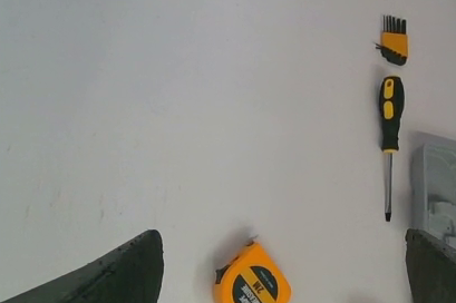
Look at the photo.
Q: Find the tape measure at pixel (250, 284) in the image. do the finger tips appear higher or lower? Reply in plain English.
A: In the image, the finger tips appear higher than the tape measure at pixel (250, 284).
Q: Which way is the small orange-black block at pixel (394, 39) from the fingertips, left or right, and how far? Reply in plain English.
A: 124 millimetres to the right to line up with the small orange-black block at pixel (394, 39).
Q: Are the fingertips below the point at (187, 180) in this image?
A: Yep.
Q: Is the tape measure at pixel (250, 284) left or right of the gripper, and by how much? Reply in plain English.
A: Roughly 30 millimetres to the left.
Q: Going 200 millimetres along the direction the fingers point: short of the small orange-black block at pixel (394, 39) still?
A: Yep.
